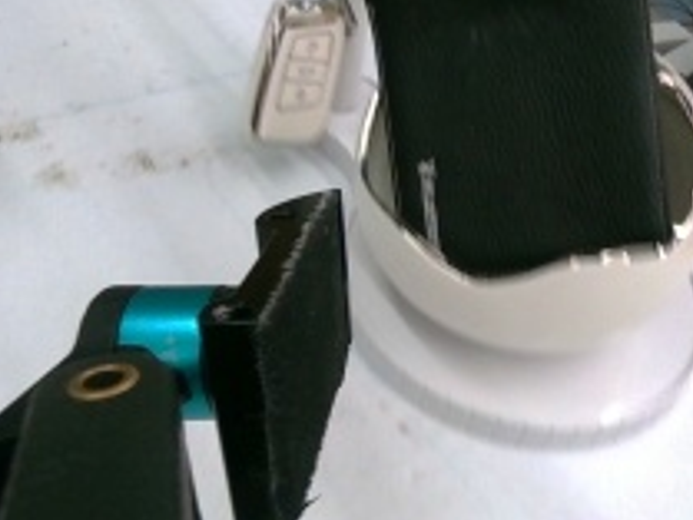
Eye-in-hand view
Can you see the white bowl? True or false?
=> True
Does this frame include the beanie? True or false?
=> False
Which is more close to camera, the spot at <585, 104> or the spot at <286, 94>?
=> The spot at <585, 104>
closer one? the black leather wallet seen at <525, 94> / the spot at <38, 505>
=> The spot at <38, 505>
